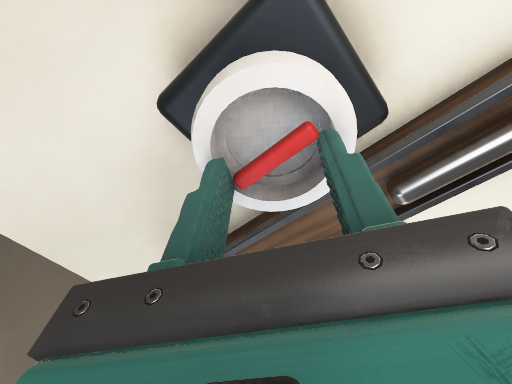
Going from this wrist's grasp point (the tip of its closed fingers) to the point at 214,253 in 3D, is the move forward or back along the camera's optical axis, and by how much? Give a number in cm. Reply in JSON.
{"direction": "back", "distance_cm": 4.3}

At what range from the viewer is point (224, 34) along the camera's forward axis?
16.9 centimetres

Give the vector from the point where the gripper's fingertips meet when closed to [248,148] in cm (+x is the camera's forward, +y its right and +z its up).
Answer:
(1.9, -1.4, 1.0)

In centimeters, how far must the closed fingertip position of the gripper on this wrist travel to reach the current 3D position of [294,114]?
3.0

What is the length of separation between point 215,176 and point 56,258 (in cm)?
36.9

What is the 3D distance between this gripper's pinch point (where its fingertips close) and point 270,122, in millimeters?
25

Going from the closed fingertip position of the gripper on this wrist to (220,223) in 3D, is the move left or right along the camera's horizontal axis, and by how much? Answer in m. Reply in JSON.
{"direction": "left", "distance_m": 0.025}

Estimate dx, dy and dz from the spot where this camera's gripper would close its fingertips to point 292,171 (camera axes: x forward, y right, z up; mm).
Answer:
(27, 14, -4)

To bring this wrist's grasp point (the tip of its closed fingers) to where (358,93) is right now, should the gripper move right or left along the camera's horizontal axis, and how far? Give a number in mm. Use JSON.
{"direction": "right", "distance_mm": 59}

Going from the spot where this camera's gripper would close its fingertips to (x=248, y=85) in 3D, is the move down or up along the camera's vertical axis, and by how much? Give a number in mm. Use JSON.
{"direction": "up", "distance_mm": 33}

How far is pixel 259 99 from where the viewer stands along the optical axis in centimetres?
15.3

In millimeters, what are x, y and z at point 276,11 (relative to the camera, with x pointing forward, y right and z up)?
(159, 12, 103)

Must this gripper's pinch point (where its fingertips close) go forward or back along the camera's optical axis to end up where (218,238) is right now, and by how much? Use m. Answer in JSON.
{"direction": "back", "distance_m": 0.036}

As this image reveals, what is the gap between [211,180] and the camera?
13.3cm

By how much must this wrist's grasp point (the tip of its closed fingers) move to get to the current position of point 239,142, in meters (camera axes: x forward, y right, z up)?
(0.017, -0.019, 0.013)

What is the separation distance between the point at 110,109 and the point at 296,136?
0.20m

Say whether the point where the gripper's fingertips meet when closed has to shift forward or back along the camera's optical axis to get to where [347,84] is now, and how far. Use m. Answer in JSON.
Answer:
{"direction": "forward", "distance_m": 0.030}

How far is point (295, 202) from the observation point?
0.17m

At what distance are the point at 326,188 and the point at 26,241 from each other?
402mm

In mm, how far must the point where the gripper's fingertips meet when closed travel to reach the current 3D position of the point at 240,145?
29
